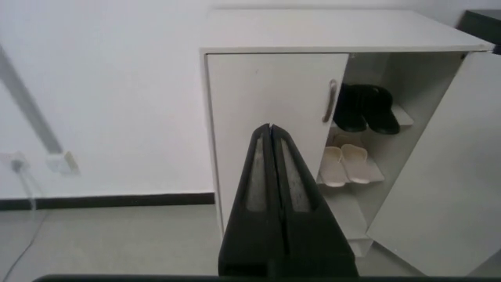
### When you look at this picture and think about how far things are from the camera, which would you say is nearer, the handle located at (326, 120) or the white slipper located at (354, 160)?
handle

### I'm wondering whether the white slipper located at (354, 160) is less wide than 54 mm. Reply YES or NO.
NO

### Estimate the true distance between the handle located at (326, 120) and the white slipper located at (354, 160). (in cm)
37.8

